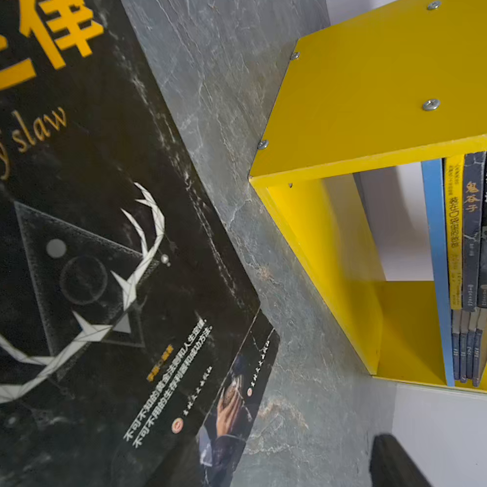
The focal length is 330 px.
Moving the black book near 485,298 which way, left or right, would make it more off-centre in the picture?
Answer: right
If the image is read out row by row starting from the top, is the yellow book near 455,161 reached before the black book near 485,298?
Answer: yes
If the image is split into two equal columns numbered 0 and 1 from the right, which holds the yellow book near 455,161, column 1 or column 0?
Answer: column 0
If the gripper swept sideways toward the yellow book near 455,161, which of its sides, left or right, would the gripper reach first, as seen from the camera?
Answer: left
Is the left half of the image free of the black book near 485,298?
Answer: yes
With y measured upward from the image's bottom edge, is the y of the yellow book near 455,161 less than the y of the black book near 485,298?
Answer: no
